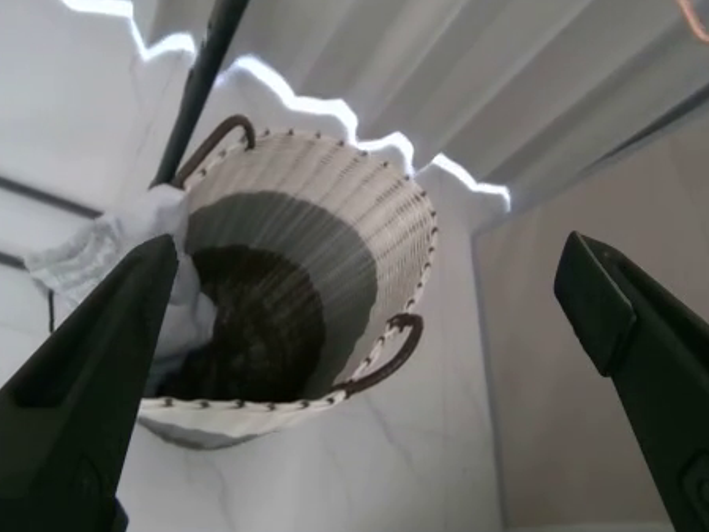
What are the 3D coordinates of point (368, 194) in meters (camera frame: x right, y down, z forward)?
(0.022, -0.114, 0.826)

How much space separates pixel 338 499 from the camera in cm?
97.8

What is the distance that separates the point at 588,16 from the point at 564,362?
751 mm

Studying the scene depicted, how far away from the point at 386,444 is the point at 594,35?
1.00m

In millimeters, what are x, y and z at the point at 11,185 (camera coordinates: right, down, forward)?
(-634, -149, 903)

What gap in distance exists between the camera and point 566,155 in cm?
145.6

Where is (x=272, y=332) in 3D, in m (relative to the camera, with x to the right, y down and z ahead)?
(-0.167, 0.134, 1.022)

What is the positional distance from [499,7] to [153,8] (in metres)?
0.77

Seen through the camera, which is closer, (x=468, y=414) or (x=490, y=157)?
(x=468, y=414)

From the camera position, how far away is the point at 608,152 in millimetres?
1435

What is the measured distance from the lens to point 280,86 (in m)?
1.34

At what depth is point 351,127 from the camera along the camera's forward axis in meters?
1.43

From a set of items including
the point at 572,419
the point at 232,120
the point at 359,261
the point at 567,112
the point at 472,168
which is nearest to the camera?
the point at 232,120

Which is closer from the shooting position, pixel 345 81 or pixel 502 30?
pixel 502 30

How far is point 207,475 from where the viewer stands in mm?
874

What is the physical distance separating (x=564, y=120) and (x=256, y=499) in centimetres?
117.0

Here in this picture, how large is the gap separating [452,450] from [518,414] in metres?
0.18

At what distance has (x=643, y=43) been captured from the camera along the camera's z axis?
3.795ft

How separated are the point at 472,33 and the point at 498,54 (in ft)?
0.28

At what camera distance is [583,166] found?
148.7cm

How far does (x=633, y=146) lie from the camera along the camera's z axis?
124.2 centimetres

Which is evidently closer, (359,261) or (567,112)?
(359,261)

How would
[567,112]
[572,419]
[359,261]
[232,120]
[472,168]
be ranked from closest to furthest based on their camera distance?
[232,120] < [359,261] < [572,419] < [567,112] < [472,168]
